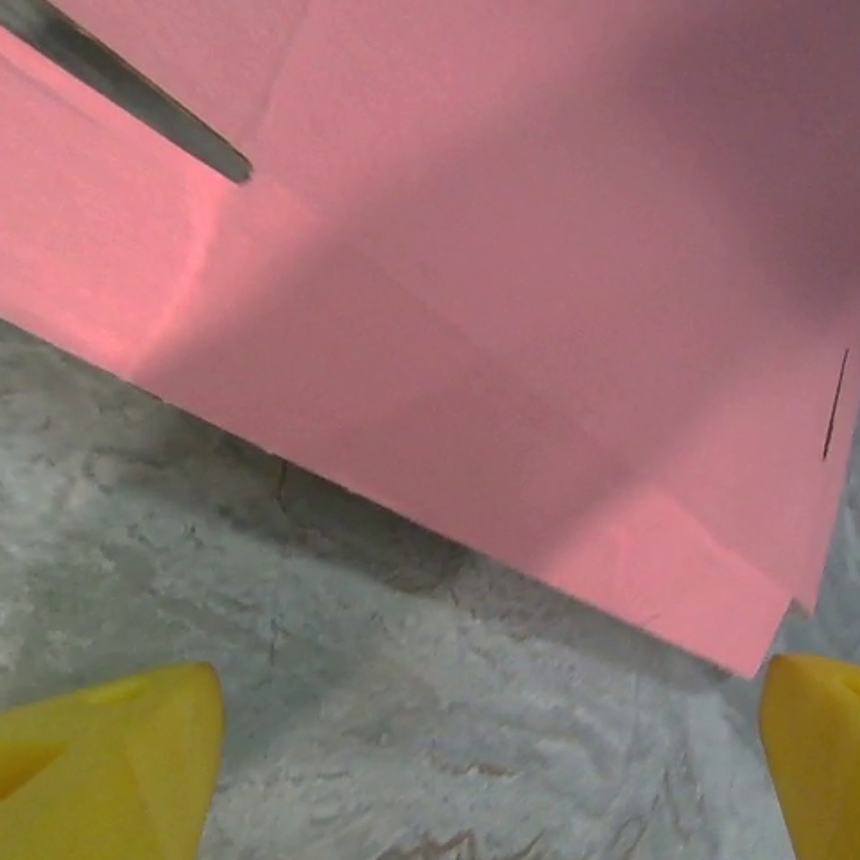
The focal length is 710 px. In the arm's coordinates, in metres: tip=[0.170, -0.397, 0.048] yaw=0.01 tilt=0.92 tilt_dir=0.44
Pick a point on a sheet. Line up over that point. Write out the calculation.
Sheet: pixel (486, 269)
Going straight down, the gripper lands at: (335, 634)
Error right in the image ≈ 0.015 m
Error up in the image ≈ 0.058 m
Image right, in the arm's axes = (cos(yaw), sin(yaw)) = (cos(0.01), sin(0.01)) = (1.000, 0.010)
Image up, in the arm's axes = (-sin(yaw), cos(yaw)) = (-0.010, 1.000)
Move = error right · image right + error up · image up = 0.015 · (1.000, 0.010) + 0.058 · (-0.010, 1.000) = (0.014, 0.058) m
New position = tip + move = (0.170, -0.397) + (0.014, 0.058) = (0.184, -0.339) m
Length of the move = √(0.014² + 0.058²) = 0.060 m
Already lined up (within 0.02 m)? 0.060 ≥ 0.02, so no
